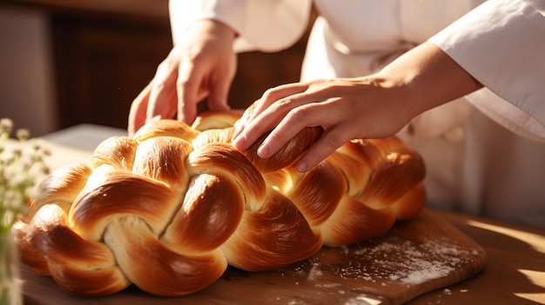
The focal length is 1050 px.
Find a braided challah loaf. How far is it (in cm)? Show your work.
Position in the image: (209, 206)
Edges: (14, 230), (421, 178)
Apparent span = √((421 - 14)² + (230 - 178)²) = 410 px
True span ≈ 35.0 cm
Distance from the camera = focal length · true span / apparent span = 1050 · 35.0 / 410 = 89.6 cm
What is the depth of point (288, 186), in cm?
95.7
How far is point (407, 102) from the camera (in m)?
0.937
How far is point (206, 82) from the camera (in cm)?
116.2
